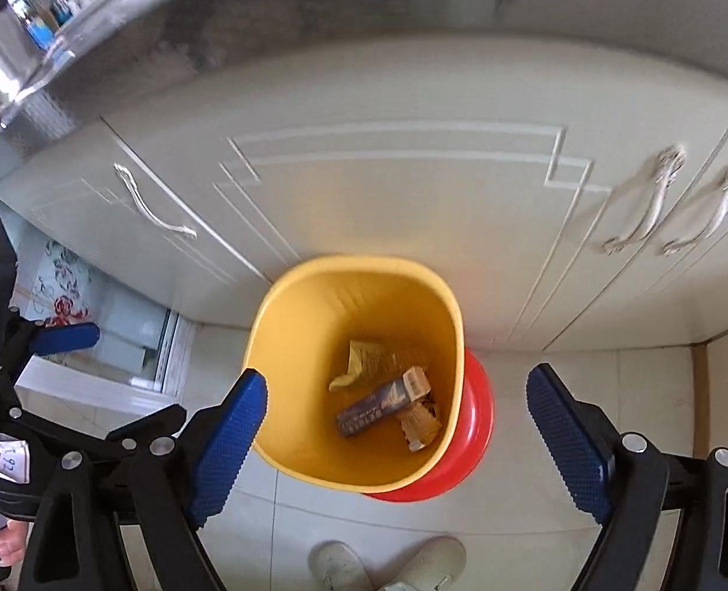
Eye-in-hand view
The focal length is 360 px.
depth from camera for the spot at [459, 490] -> About 66.9 centimetres from the camera.
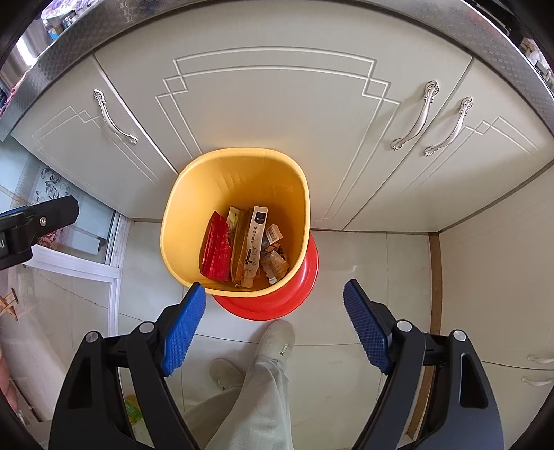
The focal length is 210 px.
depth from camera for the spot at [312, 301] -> About 70.3 centimetres from the camera.
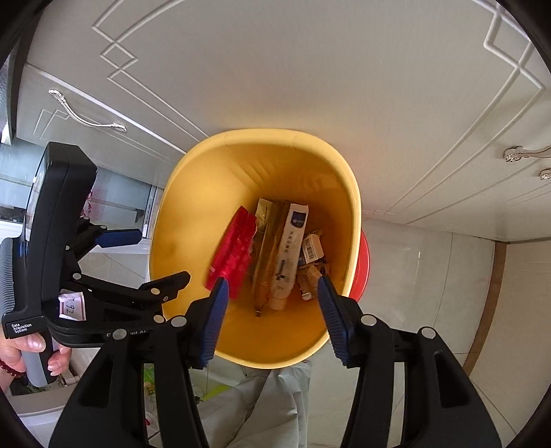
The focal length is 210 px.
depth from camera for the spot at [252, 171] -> About 26.5 centimetres from the camera.
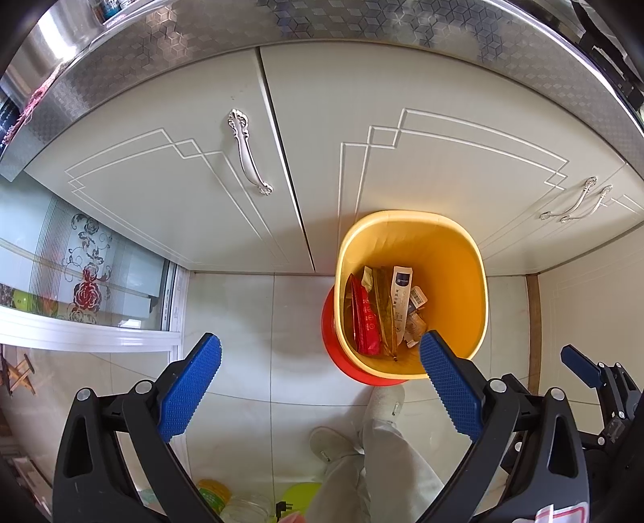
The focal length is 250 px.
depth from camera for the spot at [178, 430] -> About 6.1 centimetres from the camera.
